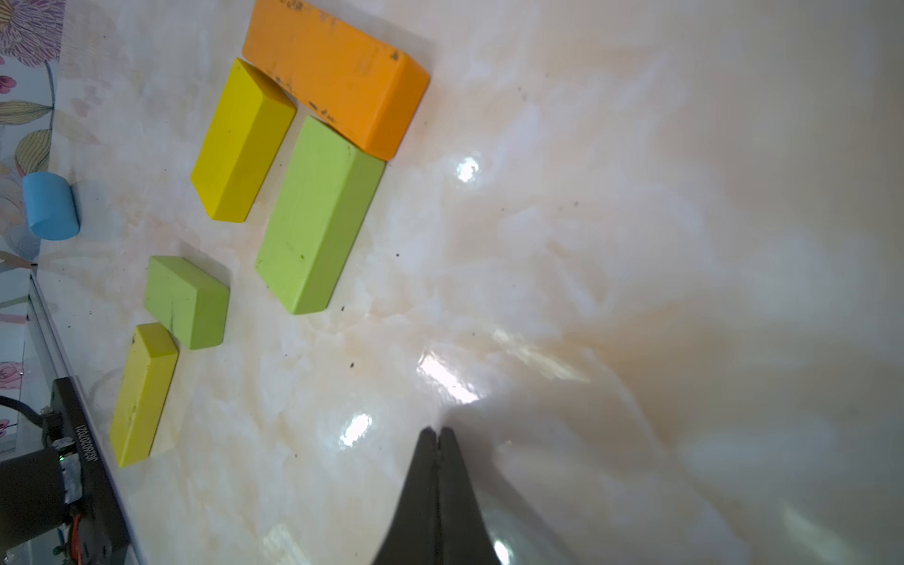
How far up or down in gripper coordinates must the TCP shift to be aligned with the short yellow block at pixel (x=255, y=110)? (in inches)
up: 3.4 in
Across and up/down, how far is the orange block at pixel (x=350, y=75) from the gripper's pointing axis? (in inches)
left: 1.2 in, then up: 3.8 in
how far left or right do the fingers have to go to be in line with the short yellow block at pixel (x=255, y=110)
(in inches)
left: 3.0 in
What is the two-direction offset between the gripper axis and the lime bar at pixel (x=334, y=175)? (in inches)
left: 1.4 in, then up: 2.7 in
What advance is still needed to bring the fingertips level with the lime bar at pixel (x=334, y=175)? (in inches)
1.6 in
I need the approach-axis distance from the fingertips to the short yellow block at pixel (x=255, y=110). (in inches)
3.0 in
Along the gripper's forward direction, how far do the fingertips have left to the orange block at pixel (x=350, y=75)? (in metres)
0.052 m
